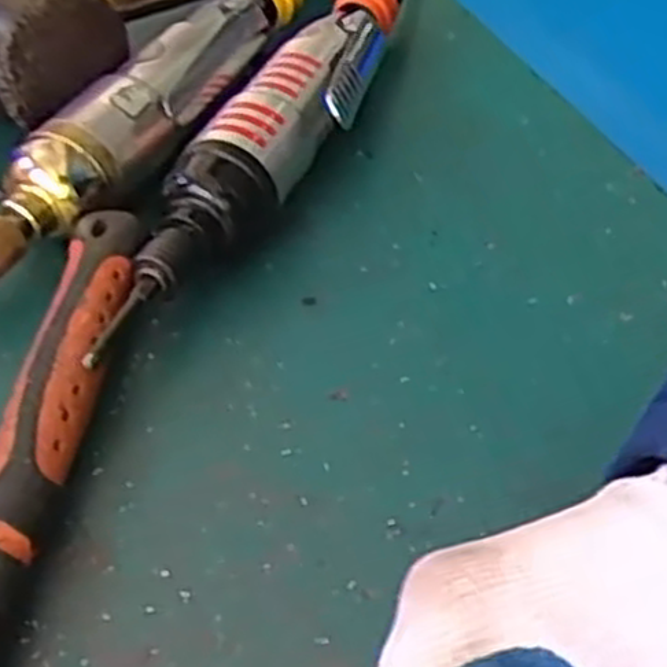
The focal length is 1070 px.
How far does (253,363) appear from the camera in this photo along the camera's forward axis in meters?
0.369

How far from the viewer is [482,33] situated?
0.539 metres

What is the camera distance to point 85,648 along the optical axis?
0.291 m

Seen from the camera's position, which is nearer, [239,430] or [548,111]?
[239,430]

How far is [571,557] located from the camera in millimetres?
208

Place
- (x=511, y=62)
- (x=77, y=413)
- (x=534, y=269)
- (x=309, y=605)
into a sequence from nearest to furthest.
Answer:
1. (x=309, y=605)
2. (x=77, y=413)
3. (x=534, y=269)
4. (x=511, y=62)

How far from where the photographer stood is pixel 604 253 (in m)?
0.417

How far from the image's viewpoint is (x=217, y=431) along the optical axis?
348mm

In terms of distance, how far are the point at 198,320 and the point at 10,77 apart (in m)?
0.124

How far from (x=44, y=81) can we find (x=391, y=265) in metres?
0.152

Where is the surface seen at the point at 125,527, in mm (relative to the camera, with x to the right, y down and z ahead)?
(-61, 57, 319)

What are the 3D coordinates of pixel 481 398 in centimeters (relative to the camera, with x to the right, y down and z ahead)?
(5.0, 2.2, 36.0)

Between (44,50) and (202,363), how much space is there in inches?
5.55

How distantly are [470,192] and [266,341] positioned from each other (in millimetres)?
121

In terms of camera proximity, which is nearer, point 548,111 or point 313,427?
point 313,427

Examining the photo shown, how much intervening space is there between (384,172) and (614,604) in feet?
0.925

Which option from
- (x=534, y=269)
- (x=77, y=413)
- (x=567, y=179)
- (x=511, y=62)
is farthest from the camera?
(x=511, y=62)

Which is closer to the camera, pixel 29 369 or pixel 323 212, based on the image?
pixel 29 369

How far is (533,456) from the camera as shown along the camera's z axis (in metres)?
0.339

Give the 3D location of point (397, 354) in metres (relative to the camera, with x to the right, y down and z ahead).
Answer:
(0.022, 0.007, 0.374)

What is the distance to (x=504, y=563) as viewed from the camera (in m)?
0.210

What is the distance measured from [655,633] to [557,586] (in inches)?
0.78

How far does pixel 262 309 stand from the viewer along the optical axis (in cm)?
38.9
